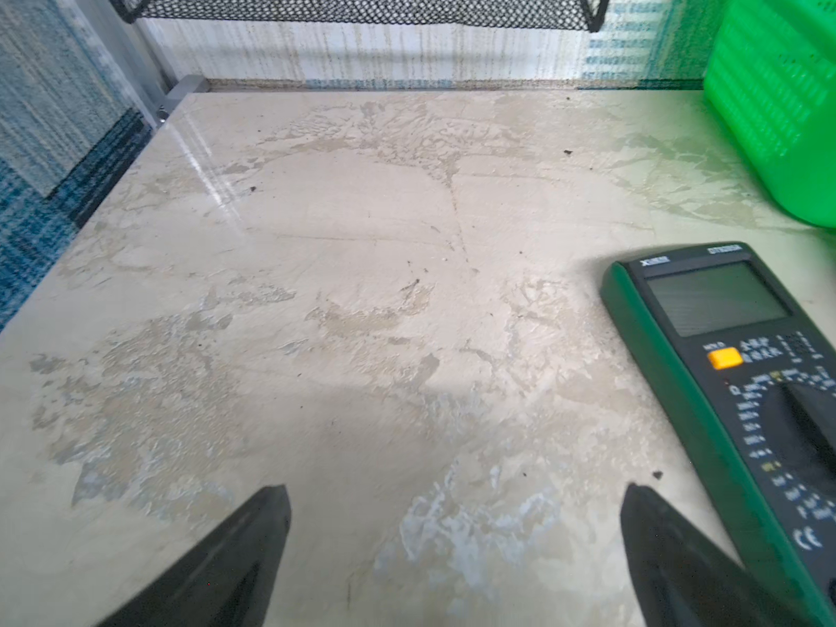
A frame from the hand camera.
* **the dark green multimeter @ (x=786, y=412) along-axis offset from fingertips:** 5 cm.
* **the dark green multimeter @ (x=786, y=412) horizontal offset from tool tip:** Right by 14 cm.
